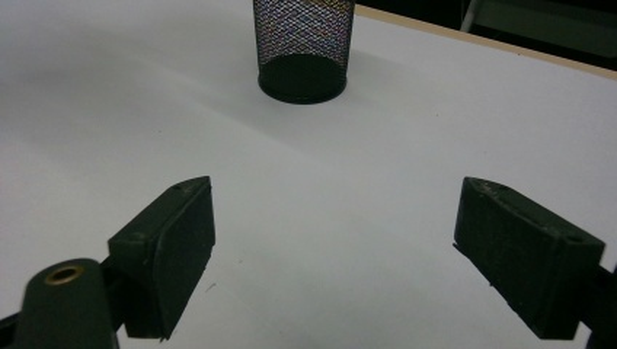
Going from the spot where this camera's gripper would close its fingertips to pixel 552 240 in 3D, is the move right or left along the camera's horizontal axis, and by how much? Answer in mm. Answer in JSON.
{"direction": "right", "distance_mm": 40}

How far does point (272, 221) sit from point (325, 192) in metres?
0.04

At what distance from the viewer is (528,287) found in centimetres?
6.9

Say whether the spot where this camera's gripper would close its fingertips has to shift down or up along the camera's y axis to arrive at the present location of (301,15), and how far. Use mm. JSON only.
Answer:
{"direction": "up", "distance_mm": 117}

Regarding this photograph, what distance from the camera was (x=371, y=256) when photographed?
17.4 cm

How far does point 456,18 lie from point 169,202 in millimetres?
1953

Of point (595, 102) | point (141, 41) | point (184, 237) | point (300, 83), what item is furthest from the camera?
point (141, 41)

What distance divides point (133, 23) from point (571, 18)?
1.56 metres

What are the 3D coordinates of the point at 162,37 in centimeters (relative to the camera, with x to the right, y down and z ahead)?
(-16.6, -15.7, 35.9)

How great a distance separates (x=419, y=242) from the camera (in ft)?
0.59

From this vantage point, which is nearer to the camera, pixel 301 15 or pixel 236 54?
pixel 301 15

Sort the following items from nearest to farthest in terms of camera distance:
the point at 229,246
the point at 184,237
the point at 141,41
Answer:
the point at 184,237 < the point at 229,246 < the point at 141,41

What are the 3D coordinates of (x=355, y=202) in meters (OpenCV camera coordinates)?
(0.030, 0.018, 0.199)

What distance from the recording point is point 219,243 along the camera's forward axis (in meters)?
0.18

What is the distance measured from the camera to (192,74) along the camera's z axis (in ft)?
0.99

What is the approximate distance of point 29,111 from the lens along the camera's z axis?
10.07 inches

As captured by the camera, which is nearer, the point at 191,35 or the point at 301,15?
the point at 301,15

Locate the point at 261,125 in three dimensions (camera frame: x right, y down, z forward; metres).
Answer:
(-0.037, -0.038, 0.251)

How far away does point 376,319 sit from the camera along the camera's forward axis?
151mm

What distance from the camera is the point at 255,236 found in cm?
18.1

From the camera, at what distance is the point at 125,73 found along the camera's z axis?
0.30 meters

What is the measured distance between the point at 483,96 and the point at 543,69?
101mm

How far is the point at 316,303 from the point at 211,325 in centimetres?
5.0

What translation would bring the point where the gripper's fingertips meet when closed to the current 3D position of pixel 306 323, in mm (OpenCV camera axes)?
(-10, 64, 36)

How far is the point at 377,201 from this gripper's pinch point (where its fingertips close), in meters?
0.10

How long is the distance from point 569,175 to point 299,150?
193 millimetres
